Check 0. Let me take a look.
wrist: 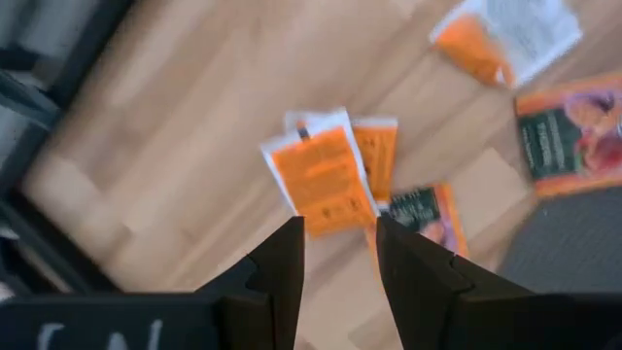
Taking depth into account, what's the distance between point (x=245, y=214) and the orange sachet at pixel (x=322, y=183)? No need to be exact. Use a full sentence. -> A string stretched from point (x=245, y=214) to the orange sachet at pixel (x=322, y=183) would measure 3 inches.
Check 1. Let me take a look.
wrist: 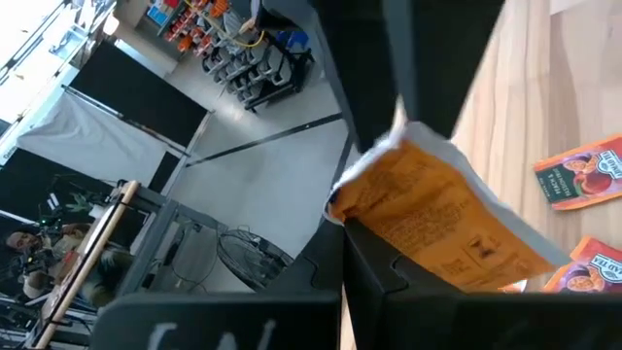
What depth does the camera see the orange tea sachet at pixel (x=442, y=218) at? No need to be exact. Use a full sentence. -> The camera's distance to the orange tea sachet at pixel (x=442, y=218) comes out to 4 inches.
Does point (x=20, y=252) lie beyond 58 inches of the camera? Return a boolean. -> true
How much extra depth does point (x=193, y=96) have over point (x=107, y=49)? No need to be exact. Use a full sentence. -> Seen from the camera, point (x=193, y=96) lies further off than point (x=107, y=49) by about 32 inches.
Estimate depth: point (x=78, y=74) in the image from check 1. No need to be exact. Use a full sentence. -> Point (x=78, y=74) in the image from check 1 lies at roughly 141 inches from the camera.
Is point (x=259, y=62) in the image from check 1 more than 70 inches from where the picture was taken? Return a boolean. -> true
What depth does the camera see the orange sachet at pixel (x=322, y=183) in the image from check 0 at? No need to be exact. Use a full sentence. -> Judging by eye, the orange sachet at pixel (x=322, y=183) in the image from check 0 is 9 inches from the camera.
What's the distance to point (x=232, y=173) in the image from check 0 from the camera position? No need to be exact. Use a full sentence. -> The camera's distance to point (x=232, y=173) in the image from check 0 comes out to 10 inches.
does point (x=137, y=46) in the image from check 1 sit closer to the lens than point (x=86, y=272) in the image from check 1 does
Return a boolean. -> false
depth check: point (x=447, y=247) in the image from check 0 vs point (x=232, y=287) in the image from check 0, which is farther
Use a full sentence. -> For point (x=447, y=247) in the image from check 0 versus point (x=232, y=287) in the image from check 0, the deeper object is point (x=447, y=247) in the image from check 0.
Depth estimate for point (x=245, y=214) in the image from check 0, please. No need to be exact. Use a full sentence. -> From the lens, point (x=245, y=214) in the image from check 0 is about 10 inches away.
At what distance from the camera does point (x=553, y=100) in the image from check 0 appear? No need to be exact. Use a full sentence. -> The z-distance from the camera to point (x=553, y=100) in the image from check 0 is 8 inches.
